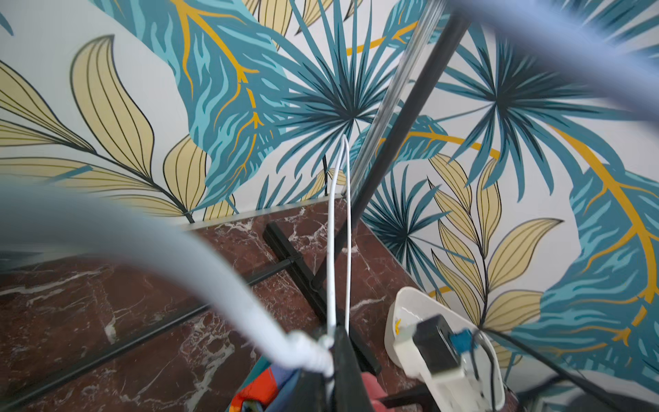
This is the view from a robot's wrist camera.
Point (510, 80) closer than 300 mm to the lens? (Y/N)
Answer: N
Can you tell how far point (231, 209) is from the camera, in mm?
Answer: Roughly 628 mm from the viewpoint.
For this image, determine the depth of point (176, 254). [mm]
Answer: It's 49 mm away.
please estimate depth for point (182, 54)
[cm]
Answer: 37.2 cm.
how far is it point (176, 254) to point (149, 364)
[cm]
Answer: Straight line: 44.3 cm.
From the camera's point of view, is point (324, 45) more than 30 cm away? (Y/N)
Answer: Y
